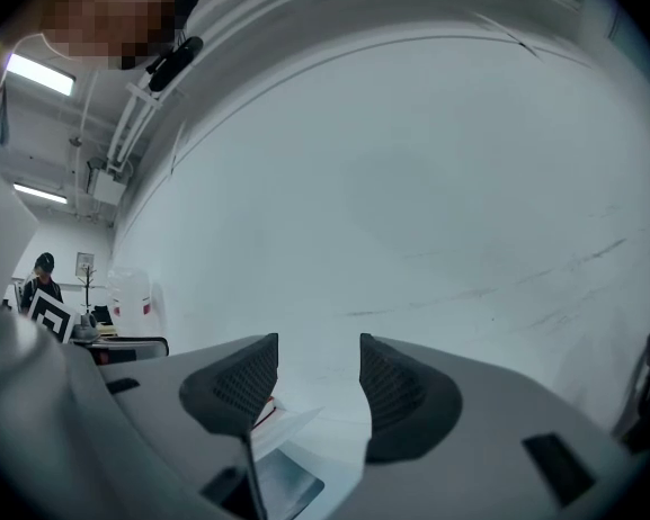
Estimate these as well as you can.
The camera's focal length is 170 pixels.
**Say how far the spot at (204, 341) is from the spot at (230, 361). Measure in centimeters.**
75.4 cm

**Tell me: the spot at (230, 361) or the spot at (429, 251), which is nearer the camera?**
the spot at (230, 361)

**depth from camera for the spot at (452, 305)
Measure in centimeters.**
30.9 cm

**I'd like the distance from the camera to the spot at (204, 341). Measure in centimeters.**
58.4 cm

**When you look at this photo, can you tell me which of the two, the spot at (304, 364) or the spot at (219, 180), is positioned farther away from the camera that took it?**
the spot at (219, 180)

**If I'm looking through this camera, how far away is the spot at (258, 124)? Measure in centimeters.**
59.8 cm

